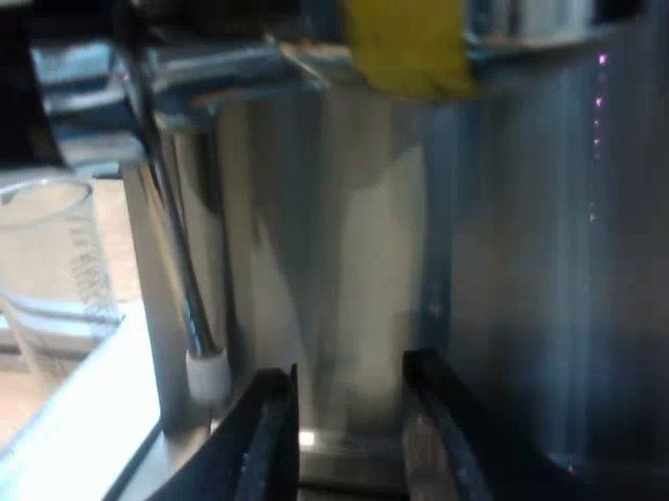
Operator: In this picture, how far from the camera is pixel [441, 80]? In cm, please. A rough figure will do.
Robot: 9cm
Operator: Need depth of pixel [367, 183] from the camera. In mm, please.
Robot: 171mm
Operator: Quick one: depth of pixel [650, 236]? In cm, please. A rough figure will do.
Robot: 16cm
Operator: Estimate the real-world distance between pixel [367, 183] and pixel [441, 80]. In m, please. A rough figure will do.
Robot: 0.08m
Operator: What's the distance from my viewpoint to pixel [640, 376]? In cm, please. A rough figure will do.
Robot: 18cm
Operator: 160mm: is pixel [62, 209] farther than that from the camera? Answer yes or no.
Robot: yes
